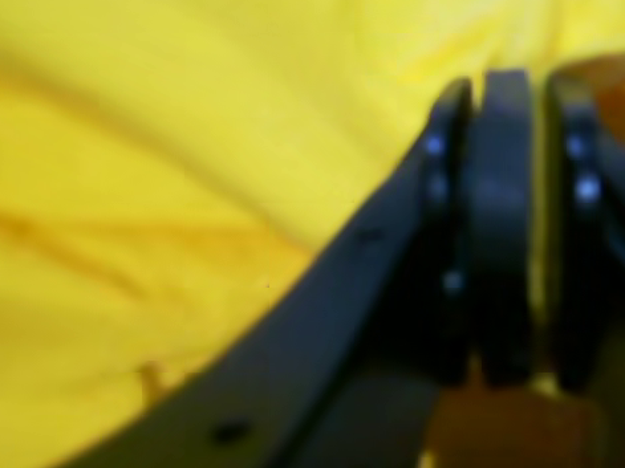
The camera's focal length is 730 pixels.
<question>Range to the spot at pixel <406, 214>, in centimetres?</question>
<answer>8.7</answer>
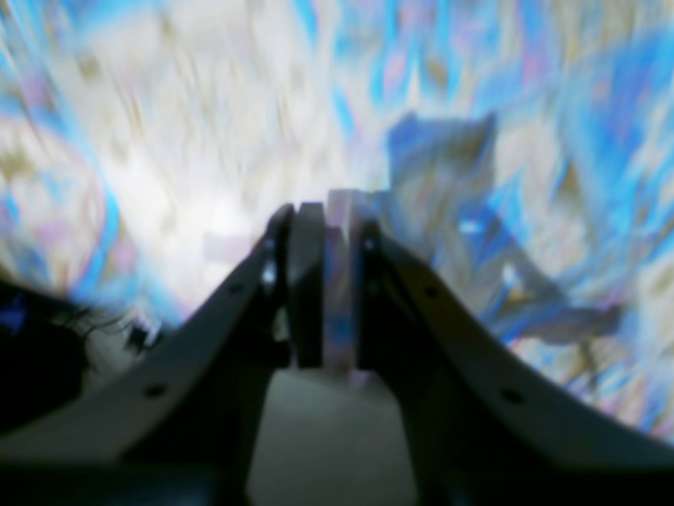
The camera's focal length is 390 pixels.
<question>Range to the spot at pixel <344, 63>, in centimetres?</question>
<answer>14.6</answer>
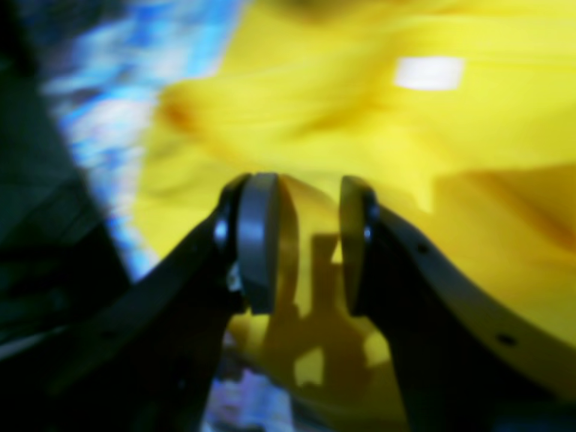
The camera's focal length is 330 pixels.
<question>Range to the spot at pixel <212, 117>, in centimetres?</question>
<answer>15.9</answer>
